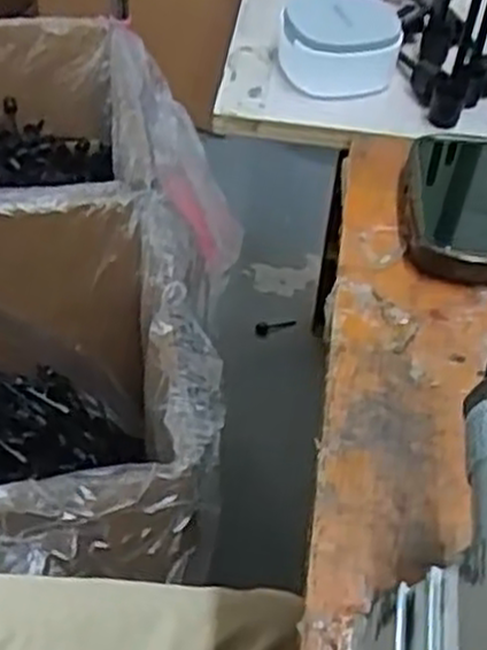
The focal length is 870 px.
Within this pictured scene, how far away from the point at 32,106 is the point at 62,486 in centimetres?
60.6

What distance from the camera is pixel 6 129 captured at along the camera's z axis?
3.329ft

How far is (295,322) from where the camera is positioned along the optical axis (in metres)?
1.287

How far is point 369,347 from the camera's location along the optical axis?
1.020 ft

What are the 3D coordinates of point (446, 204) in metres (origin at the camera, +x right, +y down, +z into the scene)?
(0.109, -0.064, 0.482)

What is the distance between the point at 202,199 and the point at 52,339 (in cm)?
26.7

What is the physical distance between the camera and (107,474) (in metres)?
0.570

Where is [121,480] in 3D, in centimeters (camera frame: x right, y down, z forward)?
(-8.1, 10.3, 56.8)

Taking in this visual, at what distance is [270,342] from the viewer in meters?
1.274

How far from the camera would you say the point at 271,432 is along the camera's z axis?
1.221m

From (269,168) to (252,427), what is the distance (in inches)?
17.25

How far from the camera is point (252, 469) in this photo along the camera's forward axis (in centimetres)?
121.2

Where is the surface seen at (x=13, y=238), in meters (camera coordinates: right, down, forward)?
(-0.203, -0.076, 0.771)

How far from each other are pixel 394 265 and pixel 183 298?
355mm

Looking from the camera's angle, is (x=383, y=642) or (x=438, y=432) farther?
(x=438, y=432)

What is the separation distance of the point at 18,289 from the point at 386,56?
1.613 ft

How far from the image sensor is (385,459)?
0.915 ft

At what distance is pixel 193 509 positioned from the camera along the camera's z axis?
591mm

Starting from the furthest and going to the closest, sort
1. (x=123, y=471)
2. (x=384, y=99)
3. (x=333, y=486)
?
1. (x=123, y=471)
2. (x=384, y=99)
3. (x=333, y=486)

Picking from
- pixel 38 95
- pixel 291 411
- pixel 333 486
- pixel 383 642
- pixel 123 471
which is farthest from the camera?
pixel 291 411

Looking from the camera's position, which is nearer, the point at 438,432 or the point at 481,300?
the point at 438,432

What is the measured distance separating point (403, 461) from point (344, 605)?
0.057 metres

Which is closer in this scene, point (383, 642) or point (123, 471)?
point (383, 642)
